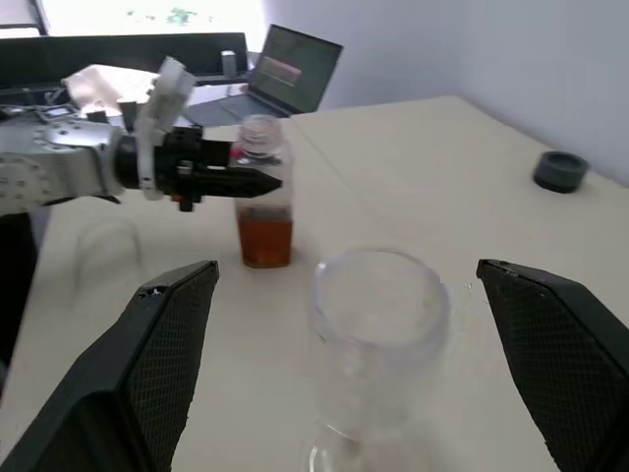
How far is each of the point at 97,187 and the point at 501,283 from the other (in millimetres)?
336

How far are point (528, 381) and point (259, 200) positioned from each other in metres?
0.294

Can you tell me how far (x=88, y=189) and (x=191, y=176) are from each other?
0.094 meters

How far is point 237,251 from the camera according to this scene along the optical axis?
0.425 metres

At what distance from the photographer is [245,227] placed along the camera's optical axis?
37.3 centimetres

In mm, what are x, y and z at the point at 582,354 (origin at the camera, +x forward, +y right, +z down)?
(65, 46, 20)

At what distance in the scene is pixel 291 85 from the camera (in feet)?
3.446

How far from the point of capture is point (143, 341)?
0.063 meters

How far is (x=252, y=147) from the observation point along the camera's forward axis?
0.326 metres

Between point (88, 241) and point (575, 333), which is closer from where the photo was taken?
point (575, 333)

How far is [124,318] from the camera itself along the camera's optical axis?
0.069 m

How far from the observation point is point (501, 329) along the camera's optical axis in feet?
0.304

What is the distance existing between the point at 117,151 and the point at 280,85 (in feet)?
2.739

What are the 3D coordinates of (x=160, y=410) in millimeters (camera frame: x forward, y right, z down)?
(66, -26, 30)

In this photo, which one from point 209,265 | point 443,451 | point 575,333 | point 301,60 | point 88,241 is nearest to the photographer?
point 575,333

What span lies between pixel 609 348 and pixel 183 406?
0.247 ft

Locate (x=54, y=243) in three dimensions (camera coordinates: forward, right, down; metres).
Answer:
(0.430, -0.287, 0.010)

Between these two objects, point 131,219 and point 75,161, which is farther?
point 131,219

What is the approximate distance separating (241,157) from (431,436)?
25.9 centimetres

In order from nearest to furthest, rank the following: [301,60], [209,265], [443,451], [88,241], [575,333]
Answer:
[575,333], [209,265], [443,451], [88,241], [301,60]

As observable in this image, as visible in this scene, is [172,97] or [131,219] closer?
[172,97]

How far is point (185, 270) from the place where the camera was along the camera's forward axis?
9.1cm

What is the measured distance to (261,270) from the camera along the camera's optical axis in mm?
404
